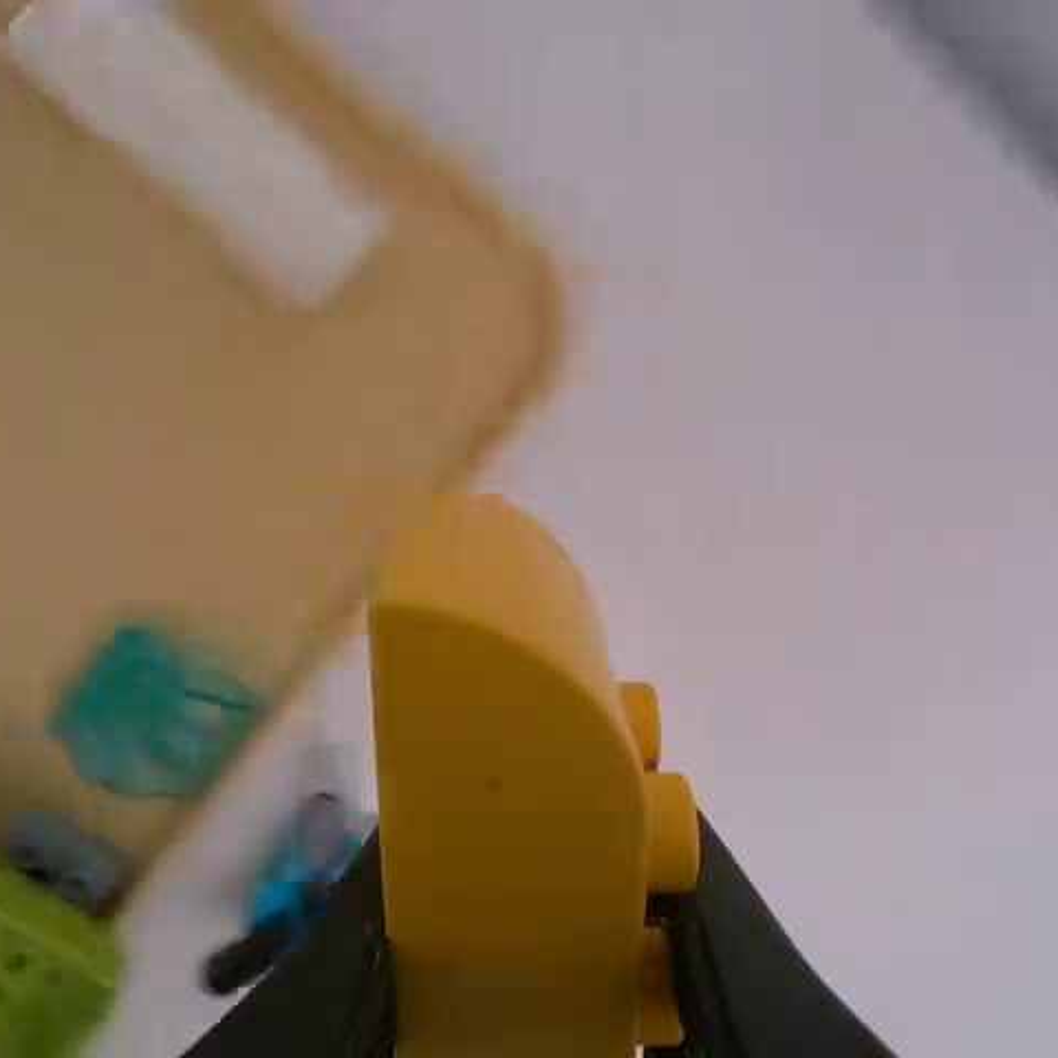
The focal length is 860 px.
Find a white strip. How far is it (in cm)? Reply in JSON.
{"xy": [214, 157], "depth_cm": 21.5}
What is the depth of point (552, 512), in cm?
24.5
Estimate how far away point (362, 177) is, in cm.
22.6
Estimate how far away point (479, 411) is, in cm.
23.9
